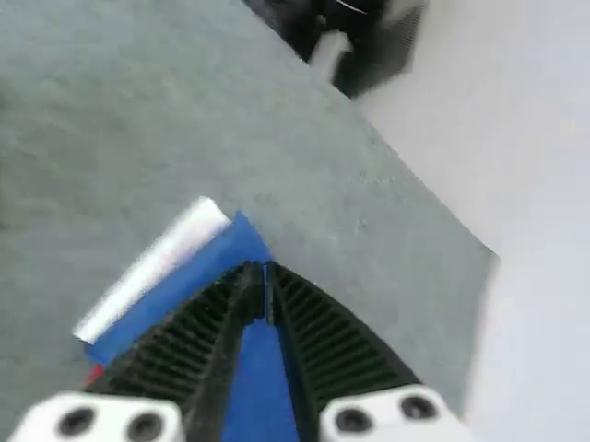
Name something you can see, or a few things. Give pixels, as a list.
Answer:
- blue shirt (250, 388)

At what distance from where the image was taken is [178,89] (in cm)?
35.7

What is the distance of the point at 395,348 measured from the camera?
458 millimetres

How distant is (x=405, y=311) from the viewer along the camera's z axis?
474 mm

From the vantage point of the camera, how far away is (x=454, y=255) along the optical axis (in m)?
0.54

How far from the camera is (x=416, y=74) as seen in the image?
3.257 feet

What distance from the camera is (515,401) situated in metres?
0.54

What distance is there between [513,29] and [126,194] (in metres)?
0.83

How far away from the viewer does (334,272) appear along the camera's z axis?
0.42 meters

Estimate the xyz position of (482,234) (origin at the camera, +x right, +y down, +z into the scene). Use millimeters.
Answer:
(311, 30, 677)

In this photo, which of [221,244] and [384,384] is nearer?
[384,384]

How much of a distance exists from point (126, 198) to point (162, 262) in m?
0.06

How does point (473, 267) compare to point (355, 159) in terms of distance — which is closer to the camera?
point (355, 159)

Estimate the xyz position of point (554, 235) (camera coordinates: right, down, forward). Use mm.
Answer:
(373, 27, 593)

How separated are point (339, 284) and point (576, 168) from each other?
433 mm

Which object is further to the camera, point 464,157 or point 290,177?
point 464,157

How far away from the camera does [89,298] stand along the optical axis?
29.6 cm

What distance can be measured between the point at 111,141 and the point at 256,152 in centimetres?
12.8
